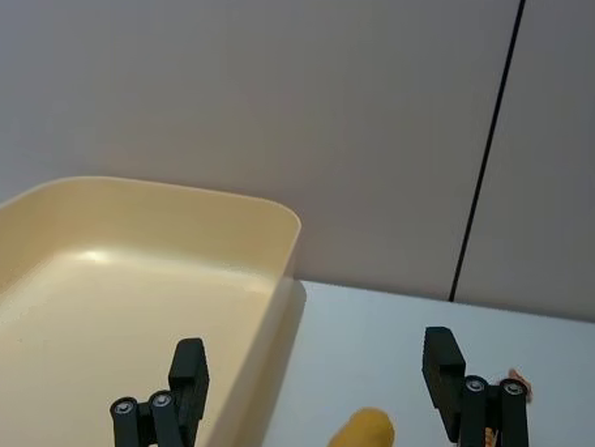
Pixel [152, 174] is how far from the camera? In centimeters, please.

50.2 cm

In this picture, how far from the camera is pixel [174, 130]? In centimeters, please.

48.0 cm

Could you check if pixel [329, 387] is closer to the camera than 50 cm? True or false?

true

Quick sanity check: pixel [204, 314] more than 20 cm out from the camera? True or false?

true

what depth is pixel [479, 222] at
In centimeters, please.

47.5 cm

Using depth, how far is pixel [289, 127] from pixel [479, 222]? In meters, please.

0.197 m

